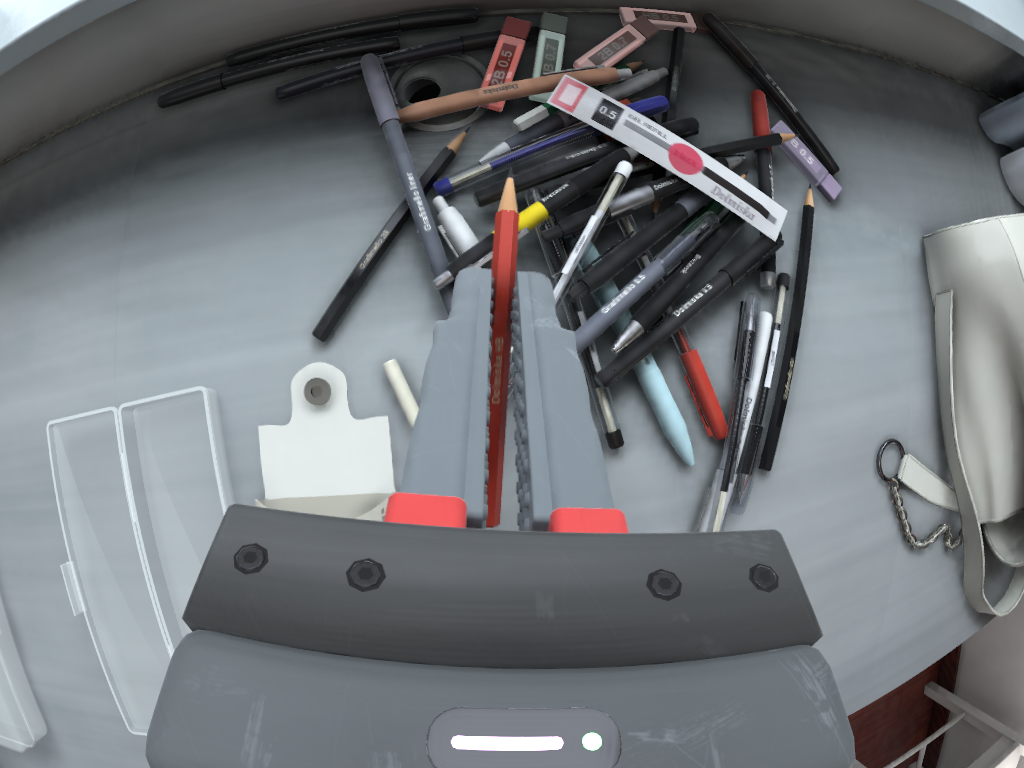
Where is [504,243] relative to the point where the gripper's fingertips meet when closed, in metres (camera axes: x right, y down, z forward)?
(0.001, -0.017, 0.000)

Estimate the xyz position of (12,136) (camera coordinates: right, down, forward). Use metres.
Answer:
(-0.359, -0.178, 0.204)

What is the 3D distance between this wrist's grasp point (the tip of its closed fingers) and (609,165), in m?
0.113

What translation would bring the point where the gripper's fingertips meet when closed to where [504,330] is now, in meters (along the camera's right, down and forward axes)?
(0.001, 0.013, -0.003)

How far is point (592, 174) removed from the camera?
0.230 m

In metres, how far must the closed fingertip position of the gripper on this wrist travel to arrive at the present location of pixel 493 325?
0.012

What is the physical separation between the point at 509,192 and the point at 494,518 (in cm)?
11.0

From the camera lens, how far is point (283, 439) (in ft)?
0.749

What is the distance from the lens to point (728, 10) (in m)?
0.260

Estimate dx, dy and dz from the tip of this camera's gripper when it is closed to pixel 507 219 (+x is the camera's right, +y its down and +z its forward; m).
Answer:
(0.002, -0.026, 0.000)

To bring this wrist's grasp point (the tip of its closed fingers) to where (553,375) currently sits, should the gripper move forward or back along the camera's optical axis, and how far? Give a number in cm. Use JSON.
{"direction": "back", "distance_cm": 5.4}

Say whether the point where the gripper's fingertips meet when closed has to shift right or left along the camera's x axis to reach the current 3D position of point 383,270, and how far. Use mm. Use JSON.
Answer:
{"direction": "left", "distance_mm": 60}

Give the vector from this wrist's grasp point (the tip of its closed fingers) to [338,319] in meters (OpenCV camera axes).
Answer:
(-0.080, -0.001, 0.067)

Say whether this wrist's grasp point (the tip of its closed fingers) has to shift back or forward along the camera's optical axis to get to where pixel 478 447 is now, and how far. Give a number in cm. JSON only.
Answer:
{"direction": "back", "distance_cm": 7.3}

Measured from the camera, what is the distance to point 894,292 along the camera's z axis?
26.6cm

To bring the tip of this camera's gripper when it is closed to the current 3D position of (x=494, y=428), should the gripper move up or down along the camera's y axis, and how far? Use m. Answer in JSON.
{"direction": "down", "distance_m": 0.044}

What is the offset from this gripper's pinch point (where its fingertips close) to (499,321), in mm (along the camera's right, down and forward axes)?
(-1, 10, -3)

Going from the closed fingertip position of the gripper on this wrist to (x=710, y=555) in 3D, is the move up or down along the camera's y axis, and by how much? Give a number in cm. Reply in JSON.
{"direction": "down", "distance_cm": 5.4}
